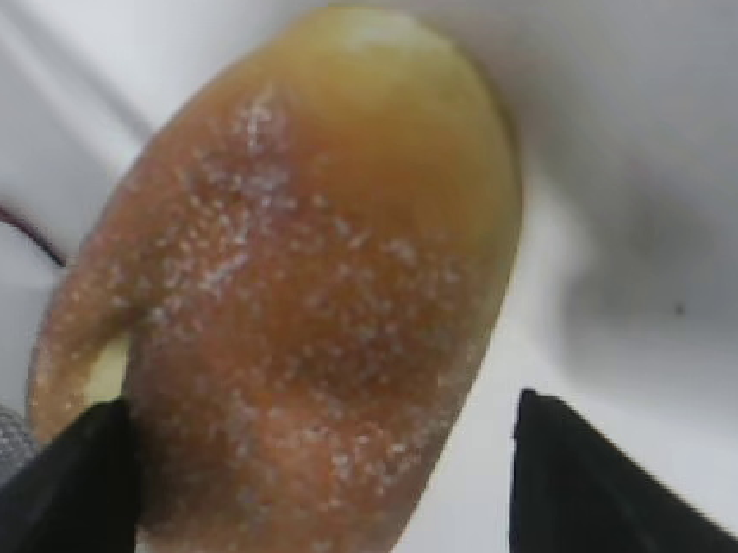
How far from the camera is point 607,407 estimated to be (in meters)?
0.14

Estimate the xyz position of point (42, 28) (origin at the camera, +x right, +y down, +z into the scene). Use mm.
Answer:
(-80, -61, 206)

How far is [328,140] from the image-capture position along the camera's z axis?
100 mm

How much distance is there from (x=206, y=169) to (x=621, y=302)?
6.7 cm

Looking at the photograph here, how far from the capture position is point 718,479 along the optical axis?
0.14 m

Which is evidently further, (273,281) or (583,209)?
(583,209)

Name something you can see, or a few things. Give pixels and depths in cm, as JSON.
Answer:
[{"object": "bread", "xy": [295, 312], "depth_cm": 10.1}]

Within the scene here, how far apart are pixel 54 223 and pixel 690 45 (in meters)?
0.21

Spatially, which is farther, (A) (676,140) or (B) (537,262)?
(B) (537,262)

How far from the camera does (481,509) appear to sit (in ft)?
0.61

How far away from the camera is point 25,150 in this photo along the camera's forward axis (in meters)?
0.25

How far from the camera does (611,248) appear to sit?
5.00 inches

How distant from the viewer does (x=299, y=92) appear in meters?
0.10

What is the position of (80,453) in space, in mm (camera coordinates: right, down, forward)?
(-33, 21, 97)

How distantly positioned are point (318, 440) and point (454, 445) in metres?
0.08

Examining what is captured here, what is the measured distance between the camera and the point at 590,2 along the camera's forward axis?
0.359 ft

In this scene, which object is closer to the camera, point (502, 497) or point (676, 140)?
point (676, 140)
